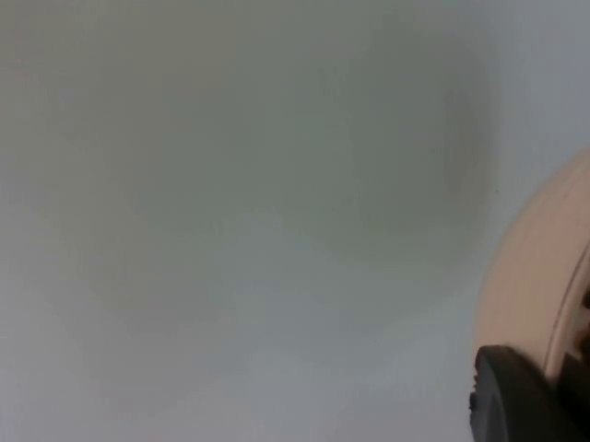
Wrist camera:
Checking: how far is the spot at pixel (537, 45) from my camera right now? 28.8 centimetres from the camera.
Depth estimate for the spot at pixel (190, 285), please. The depth is 23.8 centimetres.
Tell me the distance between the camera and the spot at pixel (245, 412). Depth: 25.1 centimetres.
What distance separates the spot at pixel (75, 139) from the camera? Somewhere near 21.8 centimetres.
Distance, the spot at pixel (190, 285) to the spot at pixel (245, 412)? Somewhere around 6.3 centimetres.
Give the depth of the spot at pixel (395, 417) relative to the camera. Roughly 27.7 centimetres.
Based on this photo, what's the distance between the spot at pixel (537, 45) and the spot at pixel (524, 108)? Roughly 3.2 centimetres.
